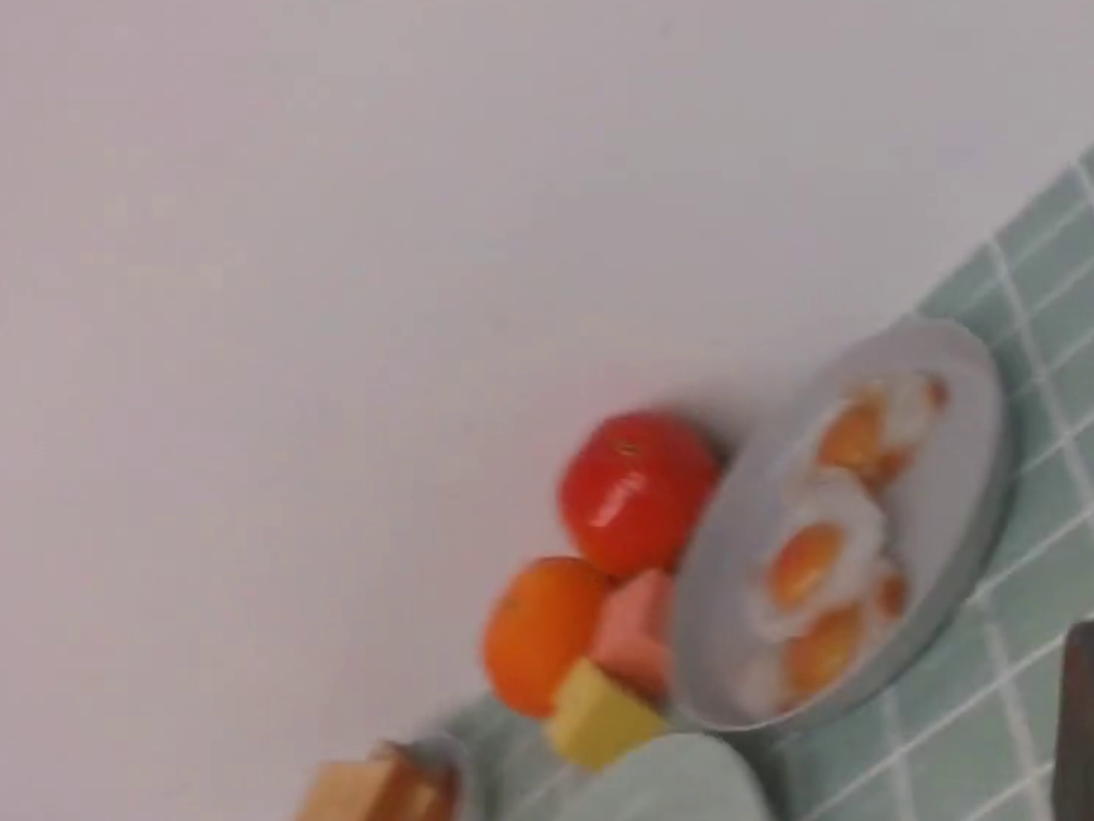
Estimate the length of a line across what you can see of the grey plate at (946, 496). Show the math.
True size ≈ 18.5 cm
Opposite edges: (691, 720), (989, 355)
Size in the image = √((989 − 691)² + (720 − 355)²) = 471 px
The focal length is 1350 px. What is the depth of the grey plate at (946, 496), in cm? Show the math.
Distance from the camera = focal length × true size ÷ size in the image = 1350 × 18.5 ÷ 471 = 53.0 cm
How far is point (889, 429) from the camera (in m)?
0.56
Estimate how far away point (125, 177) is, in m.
0.58
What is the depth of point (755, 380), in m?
0.65
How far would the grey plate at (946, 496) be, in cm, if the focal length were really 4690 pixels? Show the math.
Distance from the camera = focal length × true size ÷ size in the image = 4690 × 18.5 ÷ 471 = 184.2 cm
